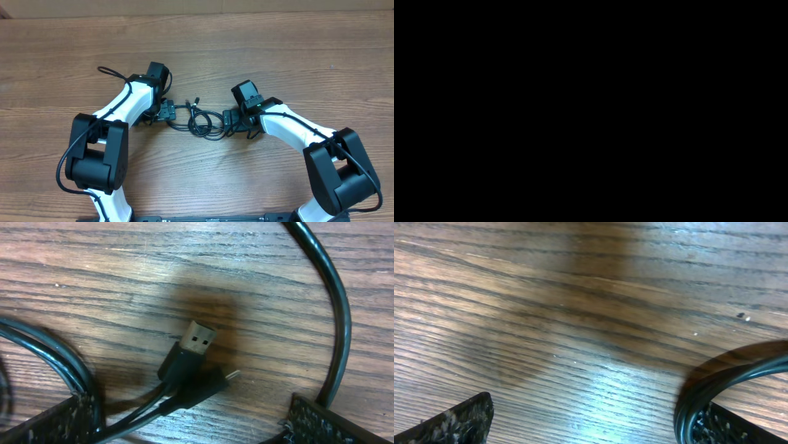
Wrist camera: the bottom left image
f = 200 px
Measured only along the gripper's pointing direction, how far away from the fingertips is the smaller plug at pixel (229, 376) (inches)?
0.3 inches.
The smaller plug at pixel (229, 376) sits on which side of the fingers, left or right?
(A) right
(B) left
(A)
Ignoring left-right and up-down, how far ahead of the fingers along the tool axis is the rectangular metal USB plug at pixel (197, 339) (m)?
0.008 meters.
